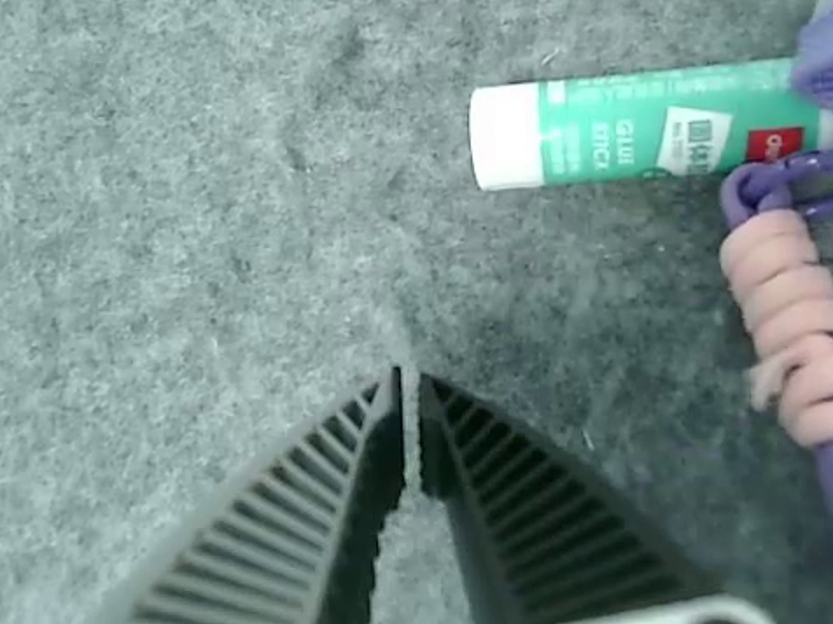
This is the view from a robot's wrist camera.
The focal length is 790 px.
Teleop here, how wide is the green glue stick so I can set the jaws in cm? Return JSON.
Answer:
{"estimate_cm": 1.9}
Next: overall length of the green glue stick. Measure in cm. Return JSON.
Answer:
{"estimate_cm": 5.9}
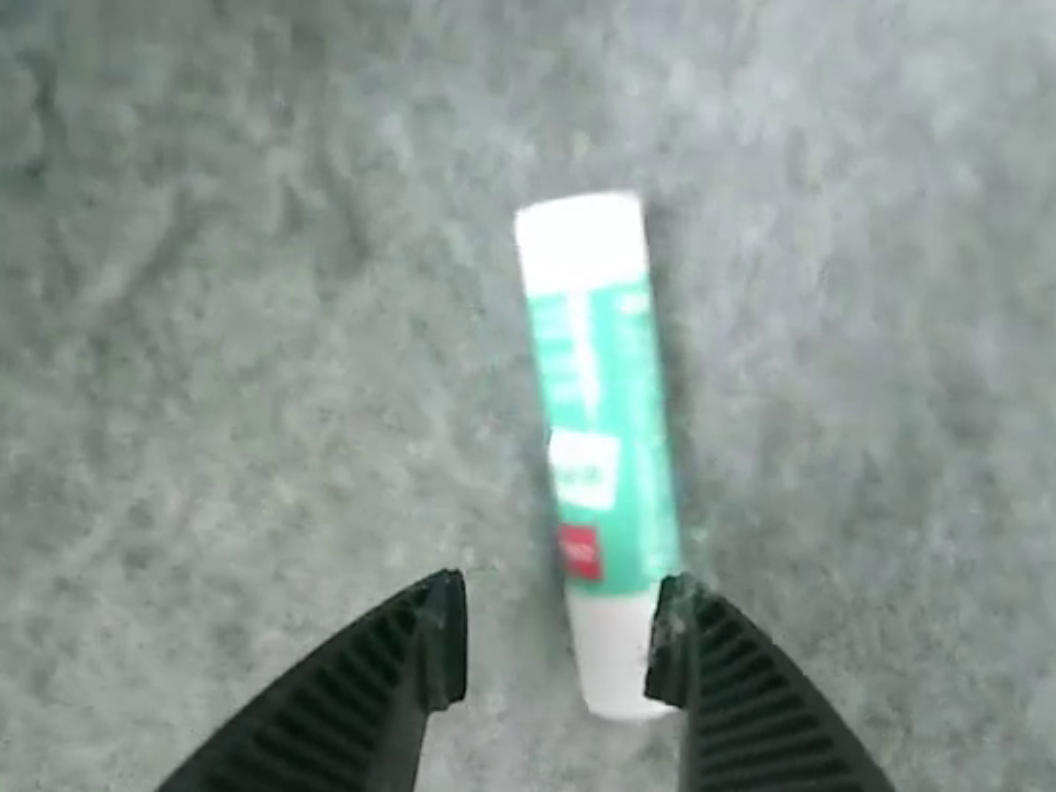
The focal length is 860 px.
Teleop here, how wide is the green label so I can set the jaws in cm? Return JSON.
Answer:
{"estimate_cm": 1.9}
Next: overall length of the green label. Measure in cm. Return JSON.
Answer:
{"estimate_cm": 4.9}
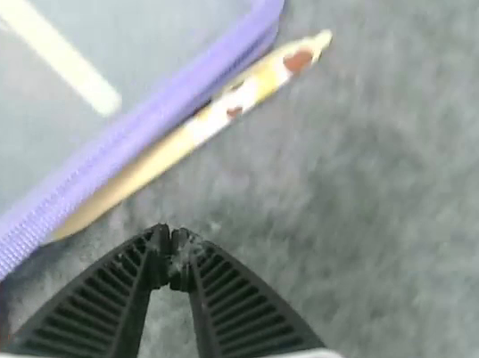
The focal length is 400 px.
Teleop here, how wide is the yellow patterned pencil so I can set the jaws in cm? Return JSON.
Answer:
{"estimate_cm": 1.1}
Next: overall length of the yellow patterned pencil. Measure in cm. Return JSON.
Answer:
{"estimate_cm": 14.9}
